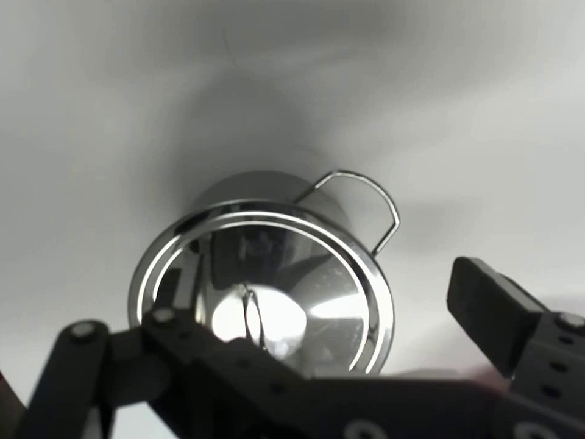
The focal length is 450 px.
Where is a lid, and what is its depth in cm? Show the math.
Location: (256, 264)
Endpoints: (151, 246), (392, 317)
Size in pixels = √((392 - 151)² + (317 - 246)²) = 251 px
Actual size ≈ 9.0 cm
Depth = focal length × actual size / size in pixels = 450 × 9.0 / 251 = 16.1 cm
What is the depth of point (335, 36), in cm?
19.4
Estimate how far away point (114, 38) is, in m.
0.202
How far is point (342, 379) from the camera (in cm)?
9.1
